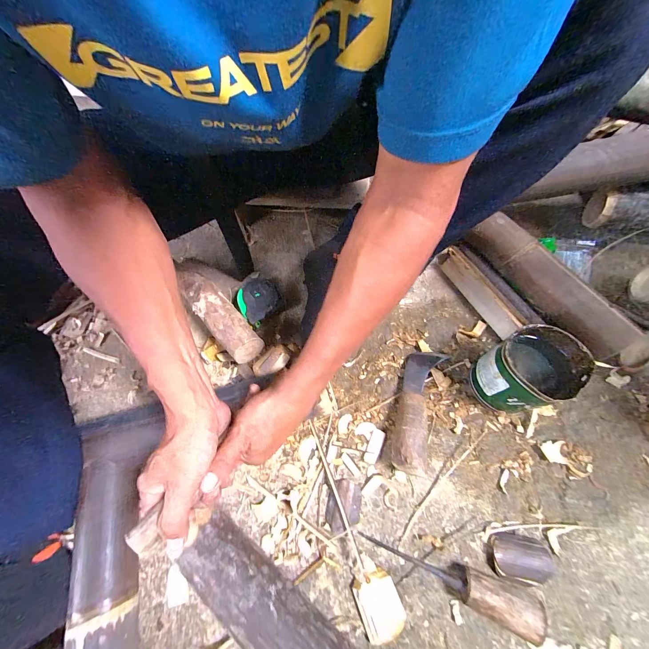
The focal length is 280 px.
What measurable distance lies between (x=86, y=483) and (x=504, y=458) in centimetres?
56.7

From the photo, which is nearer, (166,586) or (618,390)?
(166,586)

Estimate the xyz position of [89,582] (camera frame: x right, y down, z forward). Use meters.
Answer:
(-0.268, 0.293, 0.317)

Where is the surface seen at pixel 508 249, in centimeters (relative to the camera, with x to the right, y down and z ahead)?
(32.1, -13.1, 48.6)

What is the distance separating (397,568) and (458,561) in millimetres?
80

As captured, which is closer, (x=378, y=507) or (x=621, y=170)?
(x=378, y=507)

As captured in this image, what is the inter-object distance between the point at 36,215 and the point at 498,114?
37.8 cm

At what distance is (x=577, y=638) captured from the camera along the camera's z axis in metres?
0.323

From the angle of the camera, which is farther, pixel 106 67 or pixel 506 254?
pixel 506 254

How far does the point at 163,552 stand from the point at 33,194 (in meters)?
0.449

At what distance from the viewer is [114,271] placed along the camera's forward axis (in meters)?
0.263

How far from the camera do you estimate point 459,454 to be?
1.348ft

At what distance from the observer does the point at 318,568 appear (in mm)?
366

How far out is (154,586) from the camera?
367 millimetres

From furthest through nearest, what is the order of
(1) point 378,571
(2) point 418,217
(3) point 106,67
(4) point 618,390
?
(4) point 618,390 > (1) point 378,571 > (2) point 418,217 > (3) point 106,67

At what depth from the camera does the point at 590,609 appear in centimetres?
33.3

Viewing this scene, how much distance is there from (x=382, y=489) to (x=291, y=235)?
49.9cm

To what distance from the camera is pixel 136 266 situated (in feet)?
0.889

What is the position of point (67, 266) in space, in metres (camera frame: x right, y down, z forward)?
(-0.240, -0.054, 0.261)

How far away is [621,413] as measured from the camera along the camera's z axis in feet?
1.401

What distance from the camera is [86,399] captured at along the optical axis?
48.3 centimetres

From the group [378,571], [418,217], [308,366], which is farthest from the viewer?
[378,571]

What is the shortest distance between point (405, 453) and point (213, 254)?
524 millimetres
